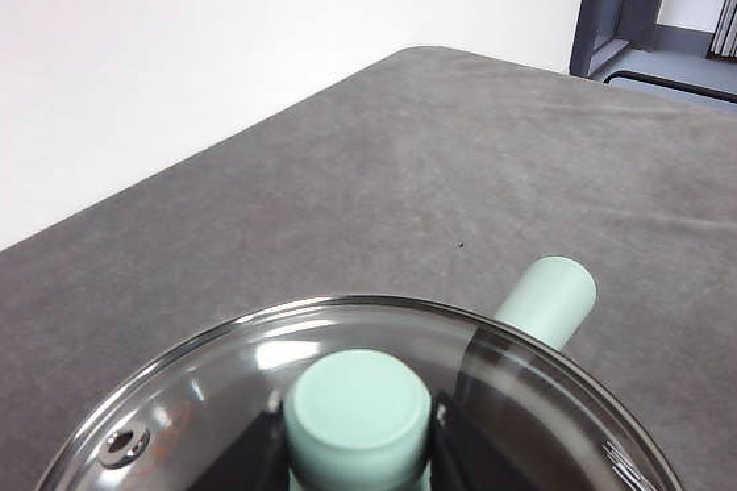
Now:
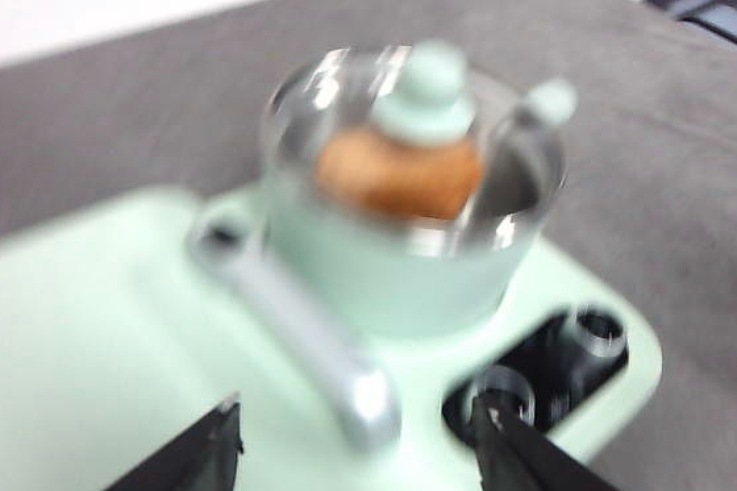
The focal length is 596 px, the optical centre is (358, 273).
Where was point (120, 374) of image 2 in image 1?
out of view
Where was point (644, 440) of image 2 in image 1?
out of view
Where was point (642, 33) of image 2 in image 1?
[600, 115]
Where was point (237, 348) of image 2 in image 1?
out of view
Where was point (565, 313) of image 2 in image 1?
out of view
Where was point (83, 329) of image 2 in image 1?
out of view
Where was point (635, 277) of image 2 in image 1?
out of view
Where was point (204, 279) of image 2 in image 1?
out of view
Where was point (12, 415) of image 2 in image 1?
out of view
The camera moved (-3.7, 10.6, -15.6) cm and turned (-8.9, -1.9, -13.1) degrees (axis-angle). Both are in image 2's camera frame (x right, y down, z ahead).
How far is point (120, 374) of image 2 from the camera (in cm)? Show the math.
Match in image 1: out of view, so can't triangulate
Depth by eye: about 26.1 cm
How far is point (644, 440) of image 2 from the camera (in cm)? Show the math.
Match in image 1: out of view, so can't triangulate
Depth by eye: about 37.8 cm
